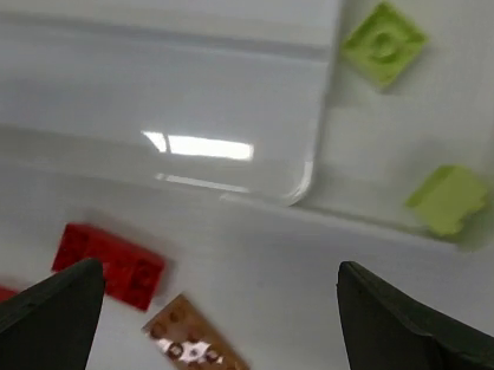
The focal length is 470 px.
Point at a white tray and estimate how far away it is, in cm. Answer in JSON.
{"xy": [127, 56], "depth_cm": 27.0}
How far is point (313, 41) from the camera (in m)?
0.26
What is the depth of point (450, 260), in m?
0.26
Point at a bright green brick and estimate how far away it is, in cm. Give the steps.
Position in the image: (387, 43)
Edges: (360, 70), (407, 19)
Span in pixels = sqrt((407 - 360)^2 + (70 - 19)^2) = 69 px
Real span: about 3.4 cm
Distance from the camera = focal length * real span / span in pixels = 470 * 3.4 / 69 = 23.2 cm
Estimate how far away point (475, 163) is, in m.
0.25
